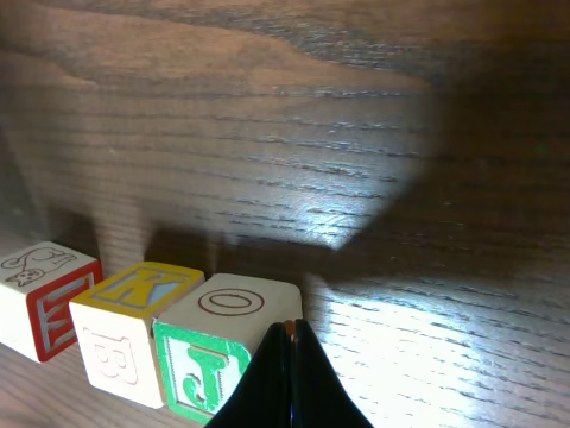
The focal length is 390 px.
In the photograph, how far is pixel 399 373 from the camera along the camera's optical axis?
0.106 m

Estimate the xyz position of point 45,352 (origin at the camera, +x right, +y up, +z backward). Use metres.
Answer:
(-0.084, -0.048, -0.133)

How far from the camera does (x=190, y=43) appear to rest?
0.338ft

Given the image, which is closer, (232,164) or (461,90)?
(461,90)

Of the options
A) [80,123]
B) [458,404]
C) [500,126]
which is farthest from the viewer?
[80,123]

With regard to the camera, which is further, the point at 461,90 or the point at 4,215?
the point at 4,215

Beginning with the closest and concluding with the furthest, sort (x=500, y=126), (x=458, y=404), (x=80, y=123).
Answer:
(x=500, y=126)
(x=458, y=404)
(x=80, y=123)

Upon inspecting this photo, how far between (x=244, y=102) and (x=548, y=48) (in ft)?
0.220

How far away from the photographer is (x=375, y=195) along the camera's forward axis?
94 millimetres

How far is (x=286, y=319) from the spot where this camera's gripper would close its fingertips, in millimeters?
10

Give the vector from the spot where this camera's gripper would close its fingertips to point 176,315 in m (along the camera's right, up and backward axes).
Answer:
(-0.027, 0.008, -0.004)

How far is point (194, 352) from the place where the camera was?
9.3 cm

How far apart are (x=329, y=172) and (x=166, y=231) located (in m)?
0.061

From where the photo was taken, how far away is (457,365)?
98mm

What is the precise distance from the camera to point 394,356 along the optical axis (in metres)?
0.105

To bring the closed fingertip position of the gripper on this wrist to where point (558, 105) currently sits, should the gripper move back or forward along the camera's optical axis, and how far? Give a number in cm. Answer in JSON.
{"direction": "back", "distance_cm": 2.2}

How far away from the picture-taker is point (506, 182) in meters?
0.081

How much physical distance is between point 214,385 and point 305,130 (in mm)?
66

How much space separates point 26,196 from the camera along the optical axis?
0.156 m

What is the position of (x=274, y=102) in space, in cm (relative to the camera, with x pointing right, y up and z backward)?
(-0.3, 2.8, -9.8)

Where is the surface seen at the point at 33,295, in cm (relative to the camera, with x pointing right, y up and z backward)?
(-8.3, -2.7, -12.6)

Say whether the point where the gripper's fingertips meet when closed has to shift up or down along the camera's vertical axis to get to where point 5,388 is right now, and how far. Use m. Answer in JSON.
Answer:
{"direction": "down", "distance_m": 0.068}

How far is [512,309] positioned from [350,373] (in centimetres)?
4.8

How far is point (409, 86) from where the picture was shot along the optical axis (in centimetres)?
8.3

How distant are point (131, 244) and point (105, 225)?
0.013 meters

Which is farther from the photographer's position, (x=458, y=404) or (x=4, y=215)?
(x=4, y=215)

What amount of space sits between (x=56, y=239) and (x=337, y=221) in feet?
0.396
